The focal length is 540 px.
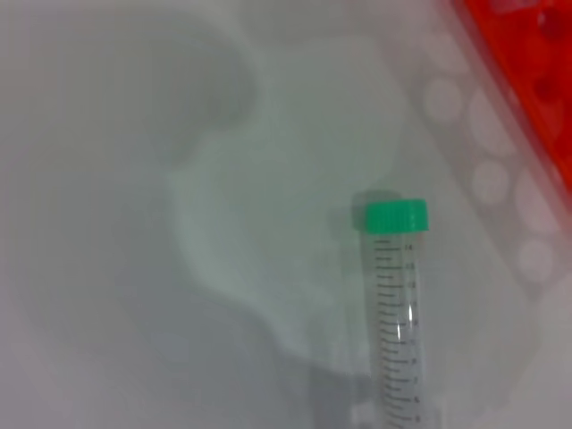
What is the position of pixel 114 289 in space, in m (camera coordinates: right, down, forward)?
(-0.052, 0.023, 0.174)

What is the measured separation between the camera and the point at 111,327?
0.569 feet

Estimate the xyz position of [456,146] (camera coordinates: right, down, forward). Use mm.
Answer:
(68, -27, 211)

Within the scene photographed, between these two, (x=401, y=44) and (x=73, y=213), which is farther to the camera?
(x=401, y=44)

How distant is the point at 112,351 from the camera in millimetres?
173

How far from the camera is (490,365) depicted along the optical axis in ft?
0.70

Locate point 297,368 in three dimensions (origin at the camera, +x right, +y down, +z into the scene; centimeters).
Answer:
(0.6, 5.3, 19.1)

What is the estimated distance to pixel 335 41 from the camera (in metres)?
0.20

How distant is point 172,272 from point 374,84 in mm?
100

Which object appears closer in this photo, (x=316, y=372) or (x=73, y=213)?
(x=73, y=213)

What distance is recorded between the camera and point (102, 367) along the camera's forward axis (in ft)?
0.57

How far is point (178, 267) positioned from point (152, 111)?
0.170ft

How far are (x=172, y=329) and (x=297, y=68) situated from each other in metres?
0.10

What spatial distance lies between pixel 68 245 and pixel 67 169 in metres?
0.02

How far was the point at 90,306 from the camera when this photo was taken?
0.563 feet

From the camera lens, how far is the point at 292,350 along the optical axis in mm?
191

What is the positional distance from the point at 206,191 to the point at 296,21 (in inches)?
2.68

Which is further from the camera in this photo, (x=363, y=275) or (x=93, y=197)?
(x=363, y=275)

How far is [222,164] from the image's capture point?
0.18m

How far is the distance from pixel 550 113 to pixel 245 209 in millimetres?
122

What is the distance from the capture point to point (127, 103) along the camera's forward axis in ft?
0.58
